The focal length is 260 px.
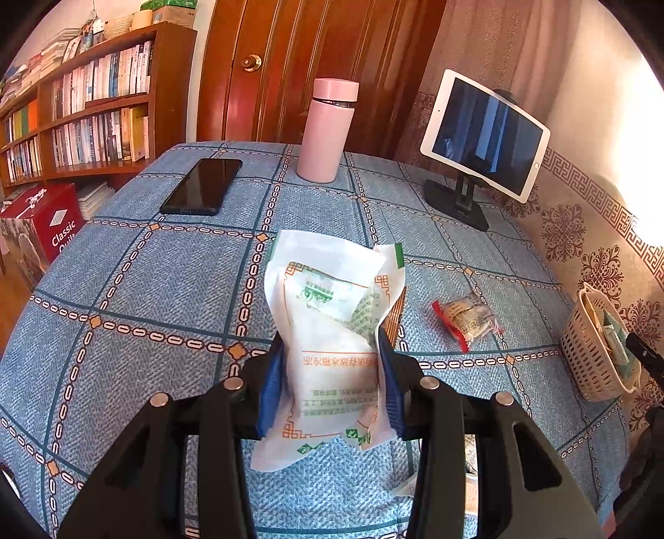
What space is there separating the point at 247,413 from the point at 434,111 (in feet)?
1.473

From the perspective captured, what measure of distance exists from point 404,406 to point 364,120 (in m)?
0.999

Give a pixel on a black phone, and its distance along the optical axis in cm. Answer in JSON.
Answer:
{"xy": [203, 187], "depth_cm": 29.4}

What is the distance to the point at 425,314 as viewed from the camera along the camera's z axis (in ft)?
0.741

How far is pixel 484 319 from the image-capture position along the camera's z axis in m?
0.203

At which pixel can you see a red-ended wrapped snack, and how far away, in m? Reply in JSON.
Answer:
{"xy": [467, 319], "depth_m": 0.202}

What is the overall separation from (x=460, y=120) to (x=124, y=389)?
1.730 feet

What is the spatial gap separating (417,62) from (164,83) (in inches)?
35.02

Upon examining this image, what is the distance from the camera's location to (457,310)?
8.20 inches

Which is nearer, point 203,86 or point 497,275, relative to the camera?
point 497,275

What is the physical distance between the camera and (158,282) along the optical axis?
18.2cm

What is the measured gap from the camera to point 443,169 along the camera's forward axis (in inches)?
25.44

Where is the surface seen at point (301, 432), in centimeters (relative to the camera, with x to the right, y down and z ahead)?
(-1.2, 6.8, 9.2)

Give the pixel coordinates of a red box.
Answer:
[46,224]

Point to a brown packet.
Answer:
[396,315]

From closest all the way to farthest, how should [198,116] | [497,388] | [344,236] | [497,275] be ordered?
[497,388] → [344,236] → [497,275] → [198,116]

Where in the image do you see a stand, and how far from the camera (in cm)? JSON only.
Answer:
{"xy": [456, 205], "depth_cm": 41.2}

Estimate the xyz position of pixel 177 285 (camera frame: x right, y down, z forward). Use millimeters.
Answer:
(-127, 11, 187)

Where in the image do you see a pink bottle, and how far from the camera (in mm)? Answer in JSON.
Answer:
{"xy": [328, 129], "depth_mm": 322}

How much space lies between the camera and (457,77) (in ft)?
0.948

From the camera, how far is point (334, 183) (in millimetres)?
392

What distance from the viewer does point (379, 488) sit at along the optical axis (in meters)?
0.110
